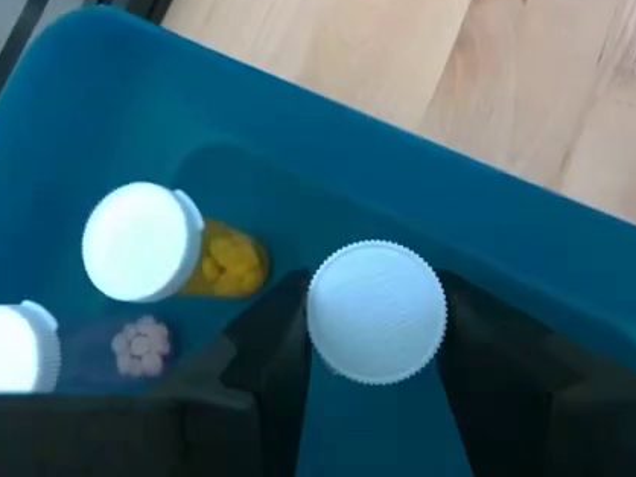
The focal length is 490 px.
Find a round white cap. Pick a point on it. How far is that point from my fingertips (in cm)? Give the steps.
Where the fingertips would meet: pixel (373, 293), depth ~ 11.0 cm
Round white cap: pixel (373, 311), depth ~ 9.3 cm
Ahead = object depth - fingertip depth = 9.3 - 11.0 = -1.7 cm
Right of the fingertips ~ -0.2 cm
Down from the fingertips ~ 0.1 cm
Distance = sqrt(ahead**2 + right**2 + down**2) = sqrt((-1.7)**2 + (-0.2)**2 + 0.1**2) = 1.7 cm
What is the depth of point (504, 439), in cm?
7.1
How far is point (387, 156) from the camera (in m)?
0.102
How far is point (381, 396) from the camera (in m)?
0.148
